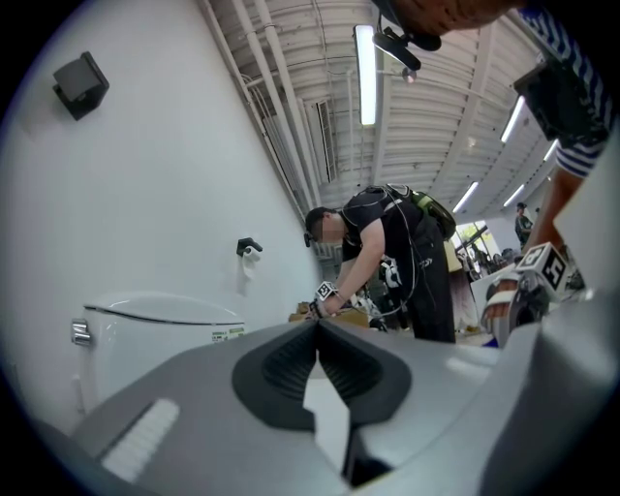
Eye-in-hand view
Given the surface at [180, 285] and the surface at [221, 212], the farther one from the lens is the surface at [221, 212].
Judging by eye, the surface at [404, 155] is 217 centimeters from the camera.
The surface at [283, 123] is at a depth of 137 centimeters.
Of the surface at [381, 182] and the surface at [275, 178], the more remote from the camera is the surface at [381, 182].
The camera sees the surface at [331, 195] at a depth of 295 centimeters.
